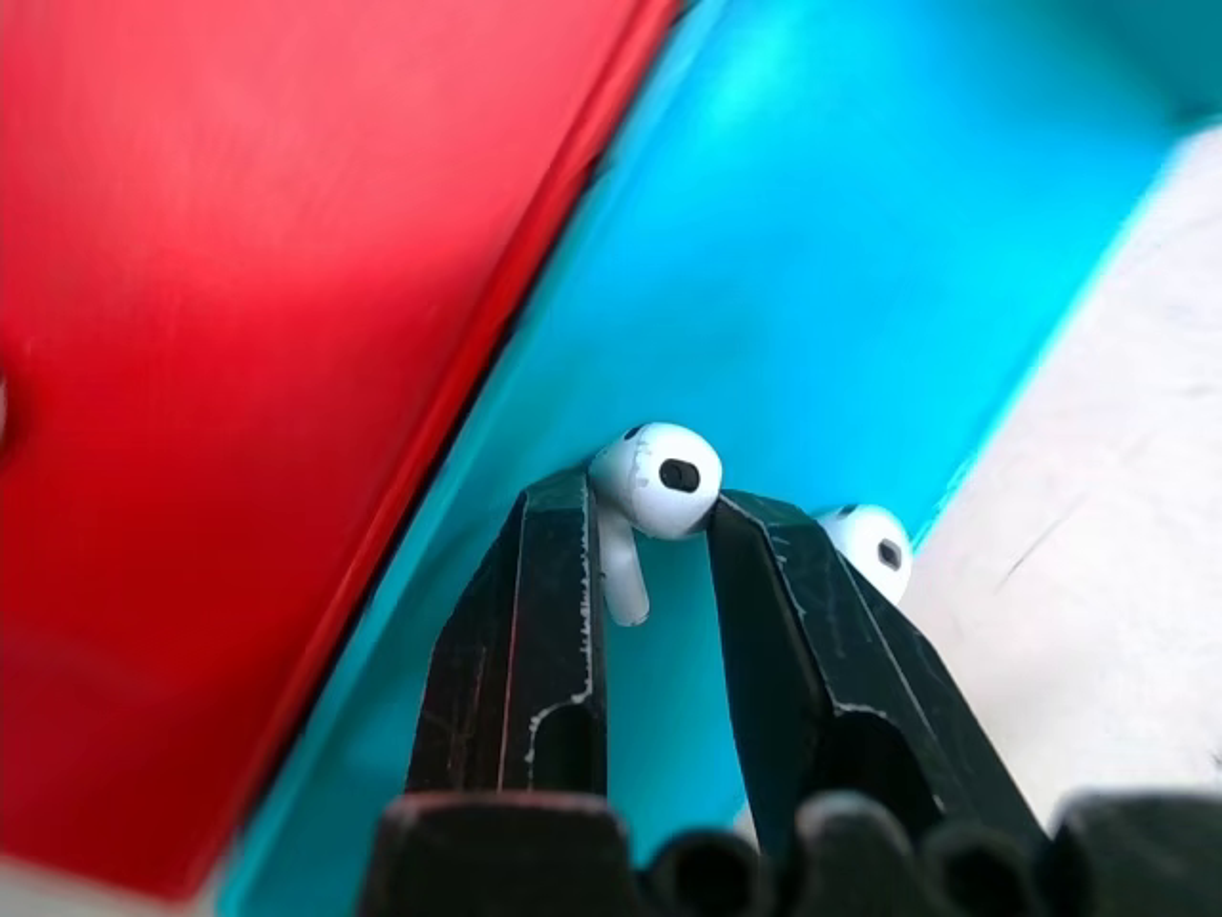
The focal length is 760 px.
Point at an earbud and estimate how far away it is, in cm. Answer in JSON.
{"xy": [871, 539], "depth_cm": 11.0}
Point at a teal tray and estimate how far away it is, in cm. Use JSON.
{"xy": [846, 220], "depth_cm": 10.9}
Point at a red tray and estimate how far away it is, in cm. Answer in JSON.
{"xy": [287, 211], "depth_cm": 9.0}
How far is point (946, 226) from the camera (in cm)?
11.3
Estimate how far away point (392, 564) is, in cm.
9.6
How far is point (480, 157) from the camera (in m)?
0.093
